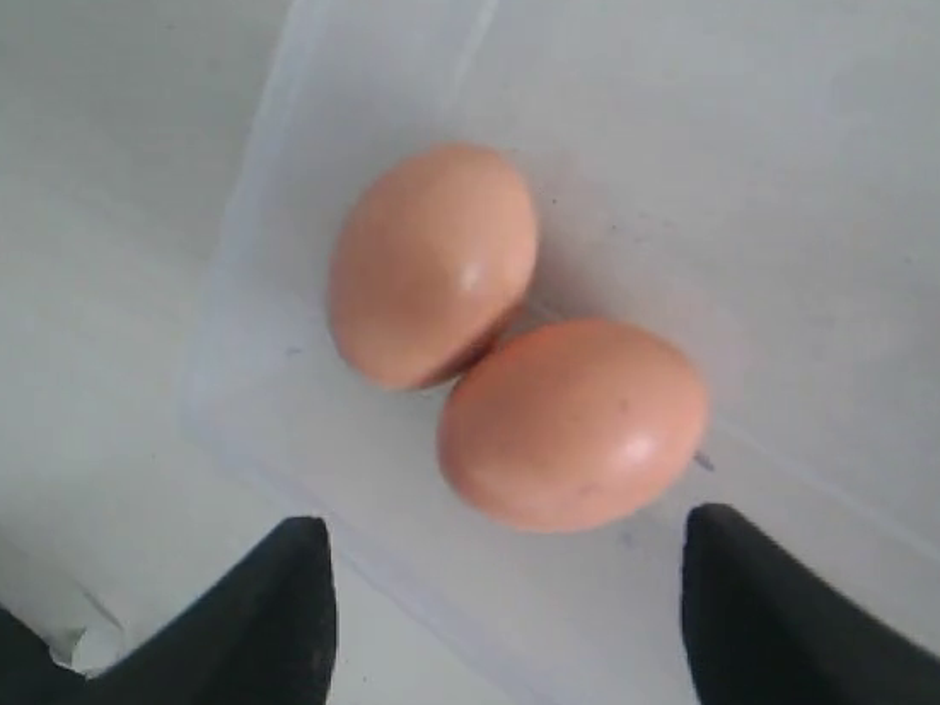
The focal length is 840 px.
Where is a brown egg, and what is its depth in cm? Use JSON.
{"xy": [575, 424], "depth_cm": 16.3}
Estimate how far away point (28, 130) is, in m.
0.271
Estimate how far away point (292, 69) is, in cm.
22.4
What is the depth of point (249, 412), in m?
0.262
